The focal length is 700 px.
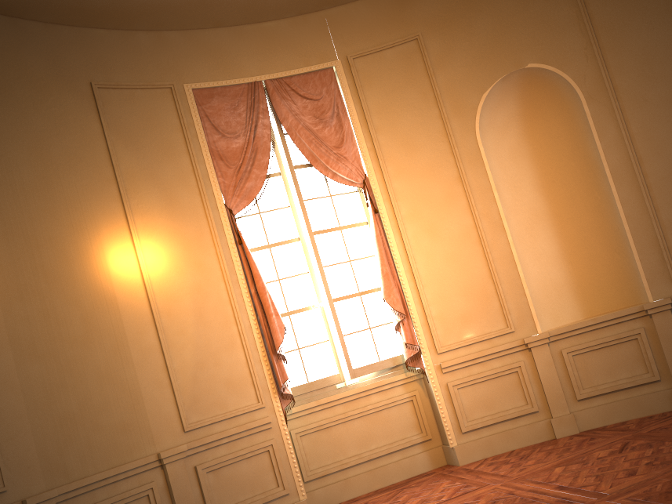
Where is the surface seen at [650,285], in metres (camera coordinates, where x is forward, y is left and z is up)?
(5.58, -2.57, -0.27)

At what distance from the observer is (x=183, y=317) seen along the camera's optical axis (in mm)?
5455

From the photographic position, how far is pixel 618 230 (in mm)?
5923

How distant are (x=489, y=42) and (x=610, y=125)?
130cm

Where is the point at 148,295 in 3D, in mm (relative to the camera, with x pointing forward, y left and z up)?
(5321, 1418, -329)

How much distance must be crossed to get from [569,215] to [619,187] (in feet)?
2.19

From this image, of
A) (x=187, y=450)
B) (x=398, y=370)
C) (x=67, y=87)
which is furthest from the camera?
(x=398, y=370)

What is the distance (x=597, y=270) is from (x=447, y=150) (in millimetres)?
1727

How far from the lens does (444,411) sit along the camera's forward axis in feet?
19.4

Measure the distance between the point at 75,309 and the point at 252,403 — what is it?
1526 millimetres

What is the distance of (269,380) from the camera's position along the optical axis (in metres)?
5.64

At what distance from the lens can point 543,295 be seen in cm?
618

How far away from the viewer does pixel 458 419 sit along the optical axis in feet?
19.3

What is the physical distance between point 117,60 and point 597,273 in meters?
4.49

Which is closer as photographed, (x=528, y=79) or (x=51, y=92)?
(x=51, y=92)

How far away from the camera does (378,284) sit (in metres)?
6.31

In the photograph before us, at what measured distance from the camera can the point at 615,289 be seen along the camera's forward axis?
6076 mm

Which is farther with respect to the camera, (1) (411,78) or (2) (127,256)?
(1) (411,78)

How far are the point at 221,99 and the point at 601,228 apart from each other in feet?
11.5

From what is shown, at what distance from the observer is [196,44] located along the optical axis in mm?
6194

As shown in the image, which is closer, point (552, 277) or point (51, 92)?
point (51, 92)

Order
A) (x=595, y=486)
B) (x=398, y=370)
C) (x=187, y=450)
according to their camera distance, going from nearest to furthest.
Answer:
(x=595, y=486)
(x=187, y=450)
(x=398, y=370)

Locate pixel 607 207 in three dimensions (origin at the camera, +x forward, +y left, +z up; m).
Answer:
(6.00, -2.37, 0.39)
